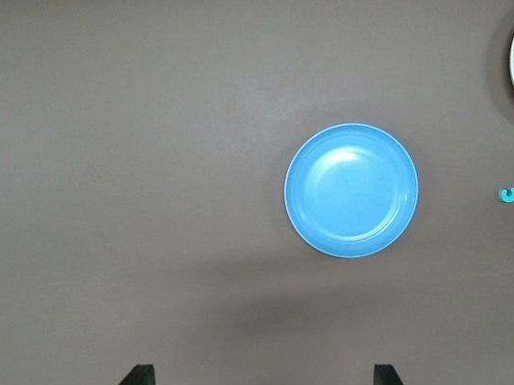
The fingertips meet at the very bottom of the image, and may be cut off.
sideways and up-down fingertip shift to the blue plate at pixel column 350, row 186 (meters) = right: 0.102, up: 0.097
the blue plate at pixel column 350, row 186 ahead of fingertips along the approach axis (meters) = 0.404
